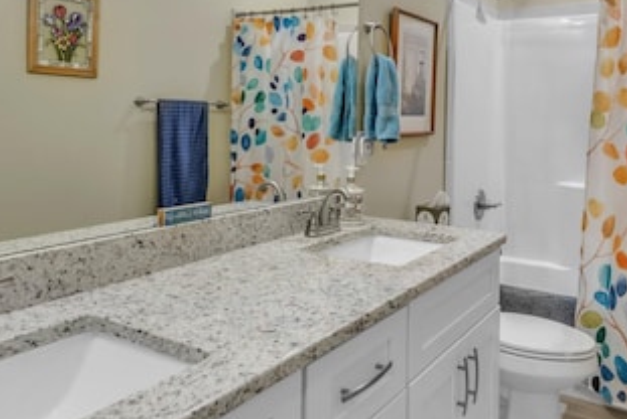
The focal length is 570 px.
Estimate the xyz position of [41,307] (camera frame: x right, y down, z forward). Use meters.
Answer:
(-0.50, 0.17, 1.10)

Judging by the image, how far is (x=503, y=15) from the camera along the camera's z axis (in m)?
3.11

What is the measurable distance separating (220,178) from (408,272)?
539 millimetres

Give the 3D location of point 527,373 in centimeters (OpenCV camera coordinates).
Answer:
(80, 60, 220)

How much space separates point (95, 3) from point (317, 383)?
0.85 m

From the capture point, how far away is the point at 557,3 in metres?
2.96

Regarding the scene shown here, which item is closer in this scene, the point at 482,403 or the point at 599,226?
the point at 482,403

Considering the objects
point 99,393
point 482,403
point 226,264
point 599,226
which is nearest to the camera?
point 99,393

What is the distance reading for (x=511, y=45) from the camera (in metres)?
3.14

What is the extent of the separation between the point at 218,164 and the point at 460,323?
76 centimetres

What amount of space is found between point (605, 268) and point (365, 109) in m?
1.31

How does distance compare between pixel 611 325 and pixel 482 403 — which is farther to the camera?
pixel 611 325

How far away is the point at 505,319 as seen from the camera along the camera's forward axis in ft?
8.38

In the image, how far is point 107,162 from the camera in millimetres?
1224

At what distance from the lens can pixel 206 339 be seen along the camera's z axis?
0.96 meters

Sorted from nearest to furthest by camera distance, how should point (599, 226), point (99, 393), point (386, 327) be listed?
point (99, 393) → point (386, 327) → point (599, 226)

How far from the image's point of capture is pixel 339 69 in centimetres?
186

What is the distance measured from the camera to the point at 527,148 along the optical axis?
3204 millimetres

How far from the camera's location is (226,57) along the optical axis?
141cm

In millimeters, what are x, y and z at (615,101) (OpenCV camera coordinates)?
(1296, -465, 2331)

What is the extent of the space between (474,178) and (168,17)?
2111 mm

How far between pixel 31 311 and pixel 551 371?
1813 millimetres

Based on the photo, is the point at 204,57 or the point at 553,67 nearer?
the point at 204,57
